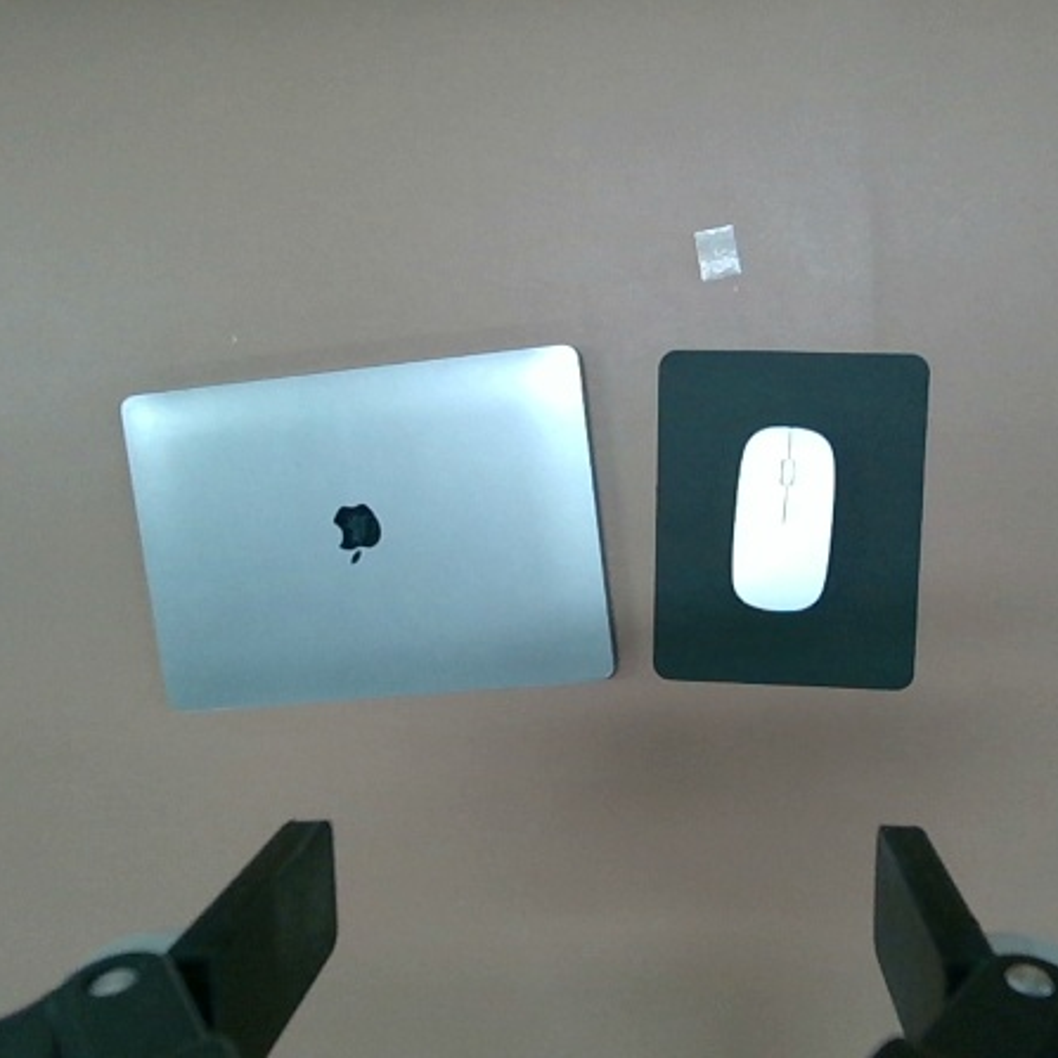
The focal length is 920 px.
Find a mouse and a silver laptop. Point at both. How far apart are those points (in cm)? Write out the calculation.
Mouse: at (786, 472), depth: about 56.0 cm
Silver laptop: at (370, 531), depth: about 57.8 cm
Difference in the image plane: about 26.2 cm
Depth difference = 57.8 - 56.0 = 1.8 cm
Total distance = sqrt(difference in the image plane^2 + depth difference^2) = sqrt(26.2^2 + 1.8^2) = 26.3 cm
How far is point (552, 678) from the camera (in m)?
0.580
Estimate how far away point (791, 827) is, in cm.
58.6
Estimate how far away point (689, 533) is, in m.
0.570
